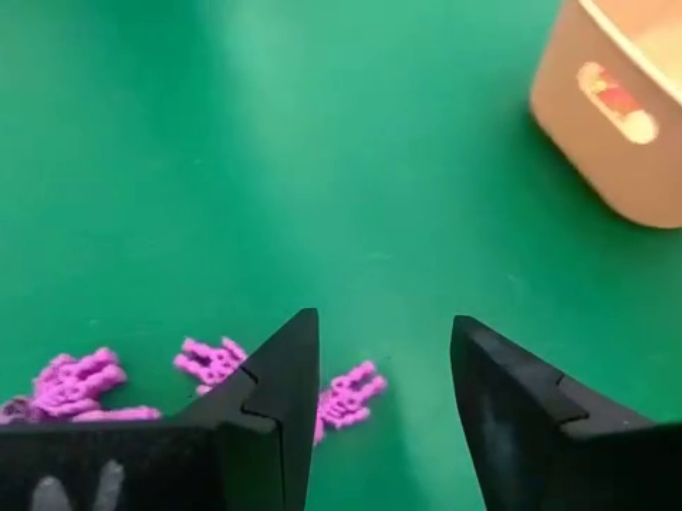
Query: Assess if point <323, 436> is at a larger distance from the camera than point <532, 365>.
Result: Yes
Query: Using depth, how far is point <591, 146> from the purple trinkets at <215, 364>?
Result: Straight line: 15.4 centimetres.
Query: Work out whether point <280, 173> or the purple trinkets at <215, 364> is the more distant one.
Result: Point <280, 173>.
Query: closest to cam between point <591, 146> and point <452, 73>?
Result: Point <591, 146> sits closer.
